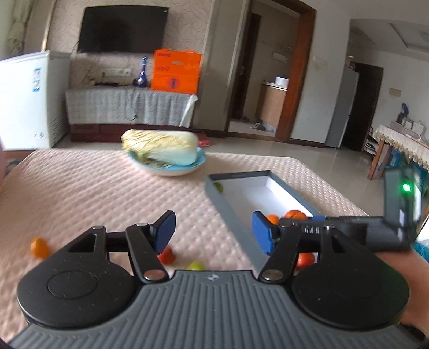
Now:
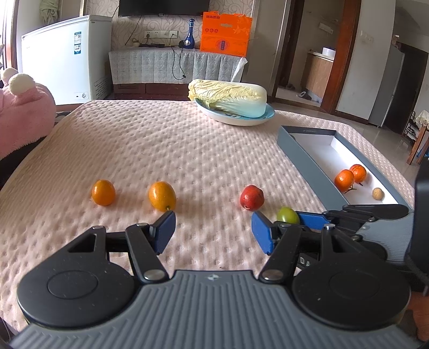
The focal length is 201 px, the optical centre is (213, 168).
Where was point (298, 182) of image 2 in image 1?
[220, 232]
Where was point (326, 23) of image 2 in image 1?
[280, 52]
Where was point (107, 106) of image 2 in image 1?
[52, 157]
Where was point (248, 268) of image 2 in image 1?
hidden
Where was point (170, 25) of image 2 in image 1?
[124, 63]
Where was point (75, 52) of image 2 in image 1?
[34, 90]
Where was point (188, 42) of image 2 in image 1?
[141, 80]
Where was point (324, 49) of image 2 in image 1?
[278, 78]
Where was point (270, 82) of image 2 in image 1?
[222, 117]
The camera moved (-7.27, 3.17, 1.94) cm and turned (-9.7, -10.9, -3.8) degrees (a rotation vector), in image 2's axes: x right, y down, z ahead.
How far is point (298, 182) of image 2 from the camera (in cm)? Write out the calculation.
Same point in image 1: (220, 232)
Lens distortion: too large to triangulate
Estimated depth ≈ 31.6 cm
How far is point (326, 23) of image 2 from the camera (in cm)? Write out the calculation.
Same point in image 1: (280, 52)
Lens distortion: too large to triangulate
Estimated depth ≈ 249.4 cm
